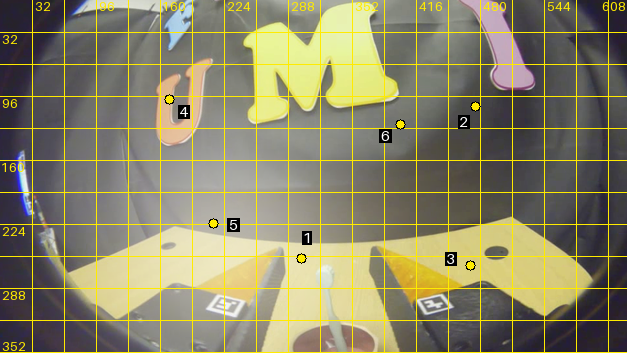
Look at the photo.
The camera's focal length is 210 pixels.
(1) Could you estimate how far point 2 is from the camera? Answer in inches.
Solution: Roughly 11.8 inches from the viewpoint.
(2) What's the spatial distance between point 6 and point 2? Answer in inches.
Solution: Estimated: 6.8 inches.
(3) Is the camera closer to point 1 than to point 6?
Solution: no
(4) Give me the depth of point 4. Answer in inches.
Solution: I'd estimate 21.1 inches.
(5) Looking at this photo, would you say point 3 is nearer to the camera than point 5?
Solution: yes
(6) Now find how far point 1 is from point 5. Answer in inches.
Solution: Looks like 11.6 inches.
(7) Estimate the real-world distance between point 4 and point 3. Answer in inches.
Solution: The distance is about 37.2 inches.
